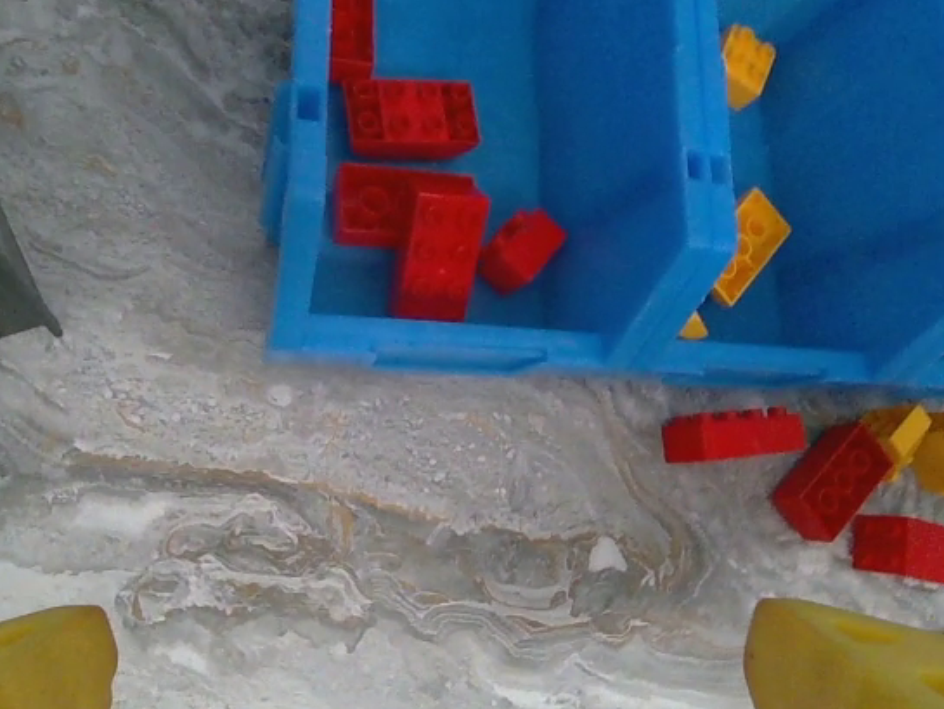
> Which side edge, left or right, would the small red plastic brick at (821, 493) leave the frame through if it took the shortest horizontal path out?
right
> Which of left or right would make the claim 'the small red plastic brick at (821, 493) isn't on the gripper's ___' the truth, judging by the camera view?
left
